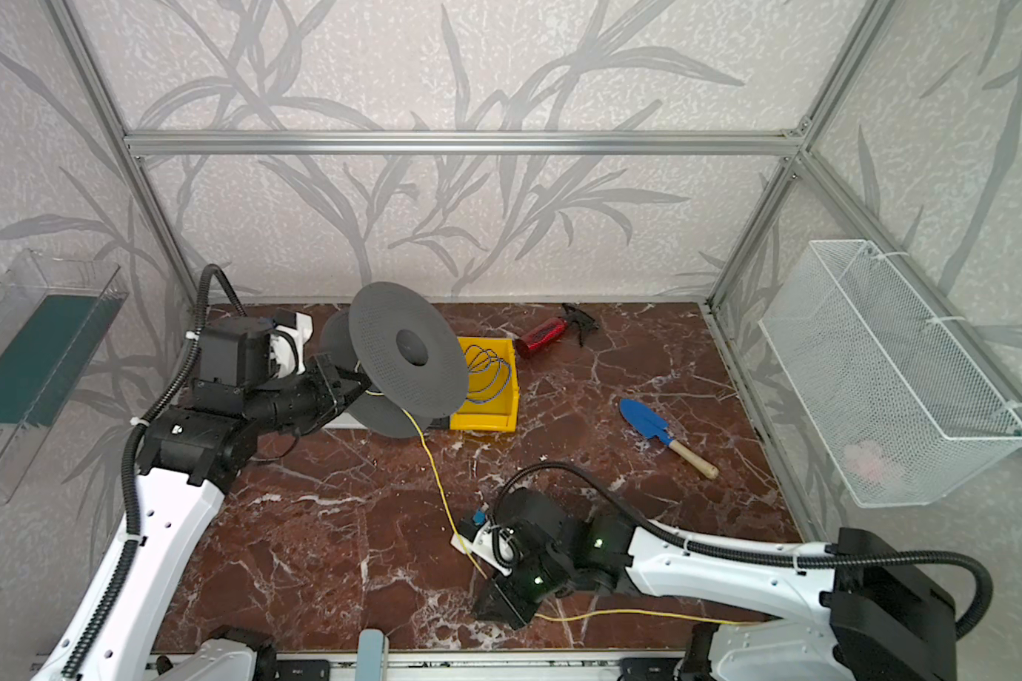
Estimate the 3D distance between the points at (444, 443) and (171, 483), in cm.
60.4
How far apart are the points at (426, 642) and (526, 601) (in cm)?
20.1
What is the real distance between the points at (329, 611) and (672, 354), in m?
0.830
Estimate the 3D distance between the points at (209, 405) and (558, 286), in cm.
91.3
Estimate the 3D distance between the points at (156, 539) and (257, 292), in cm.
90.0
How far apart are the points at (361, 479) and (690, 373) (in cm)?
69.3
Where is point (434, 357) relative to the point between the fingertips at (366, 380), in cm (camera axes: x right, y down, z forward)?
8.8, -2.9, 2.2
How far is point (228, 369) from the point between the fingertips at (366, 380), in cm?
22.1
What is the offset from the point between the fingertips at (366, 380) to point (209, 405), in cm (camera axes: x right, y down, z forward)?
-13.0, 1.4, -17.9
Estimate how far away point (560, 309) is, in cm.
121.6
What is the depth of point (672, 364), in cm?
113.1
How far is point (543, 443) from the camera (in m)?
1.010
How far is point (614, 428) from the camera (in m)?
1.034
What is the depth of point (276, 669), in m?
0.700
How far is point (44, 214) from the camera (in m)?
0.800
